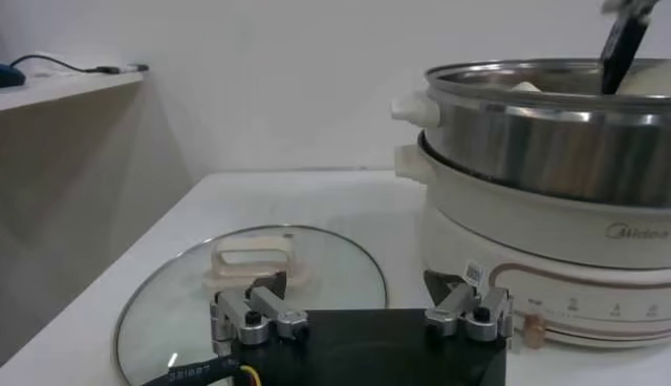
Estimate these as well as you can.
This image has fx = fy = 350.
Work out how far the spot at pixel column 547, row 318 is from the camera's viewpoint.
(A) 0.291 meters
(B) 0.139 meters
A
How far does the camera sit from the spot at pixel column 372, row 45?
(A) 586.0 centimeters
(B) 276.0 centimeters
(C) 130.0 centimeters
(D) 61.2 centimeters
D
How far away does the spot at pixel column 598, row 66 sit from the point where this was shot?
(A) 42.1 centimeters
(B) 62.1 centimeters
A
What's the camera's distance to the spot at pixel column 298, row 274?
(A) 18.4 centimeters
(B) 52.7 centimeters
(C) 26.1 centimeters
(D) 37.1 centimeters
D
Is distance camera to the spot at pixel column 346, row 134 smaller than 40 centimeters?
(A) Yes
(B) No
B
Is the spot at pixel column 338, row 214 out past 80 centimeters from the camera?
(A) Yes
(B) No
B
